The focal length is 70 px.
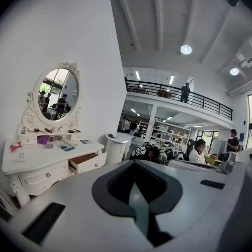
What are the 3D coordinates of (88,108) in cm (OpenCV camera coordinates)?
(-55.0, -26.3, 103.5)

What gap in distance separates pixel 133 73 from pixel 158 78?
1875 millimetres

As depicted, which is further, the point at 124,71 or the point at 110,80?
the point at 124,71

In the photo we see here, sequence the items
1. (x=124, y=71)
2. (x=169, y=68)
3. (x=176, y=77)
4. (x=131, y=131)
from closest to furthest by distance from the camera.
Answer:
(x=131, y=131)
(x=169, y=68)
(x=176, y=77)
(x=124, y=71)

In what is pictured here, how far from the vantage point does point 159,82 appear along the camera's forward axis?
4.60 m

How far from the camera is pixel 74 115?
2.745 feet

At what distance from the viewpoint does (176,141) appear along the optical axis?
3323 mm

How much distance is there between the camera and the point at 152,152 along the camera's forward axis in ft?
5.72

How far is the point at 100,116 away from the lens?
4.416 ft

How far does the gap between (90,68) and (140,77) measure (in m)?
5.24

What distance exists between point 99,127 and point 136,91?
3.46 m

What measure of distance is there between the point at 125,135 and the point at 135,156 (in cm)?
67.0

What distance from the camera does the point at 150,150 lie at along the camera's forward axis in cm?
174.9

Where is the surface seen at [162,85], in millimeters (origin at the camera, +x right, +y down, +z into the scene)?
(1938, -2185, 3423)

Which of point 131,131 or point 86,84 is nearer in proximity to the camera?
point 86,84

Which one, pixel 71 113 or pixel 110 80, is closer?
pixel 71 113

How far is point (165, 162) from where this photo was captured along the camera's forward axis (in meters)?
2.25

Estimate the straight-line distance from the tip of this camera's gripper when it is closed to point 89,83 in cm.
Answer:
114.2

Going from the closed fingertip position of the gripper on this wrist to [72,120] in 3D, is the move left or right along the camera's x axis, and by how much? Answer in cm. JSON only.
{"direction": "left", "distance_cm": 68.2}

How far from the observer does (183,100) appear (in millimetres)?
3113

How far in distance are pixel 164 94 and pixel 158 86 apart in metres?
0.61

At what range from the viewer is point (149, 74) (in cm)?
433.5

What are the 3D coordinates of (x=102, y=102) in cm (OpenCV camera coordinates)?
(-42.8, -42.3, 130.1)

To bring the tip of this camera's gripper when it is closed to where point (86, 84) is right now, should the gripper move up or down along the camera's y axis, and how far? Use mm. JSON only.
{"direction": "up", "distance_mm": 598}

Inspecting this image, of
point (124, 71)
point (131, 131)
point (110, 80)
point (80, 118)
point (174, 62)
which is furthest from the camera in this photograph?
point (124, 71)

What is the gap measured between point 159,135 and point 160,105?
1.54m

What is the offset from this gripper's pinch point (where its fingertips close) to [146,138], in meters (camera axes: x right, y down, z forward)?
(0.985, 0.572, 3.438)
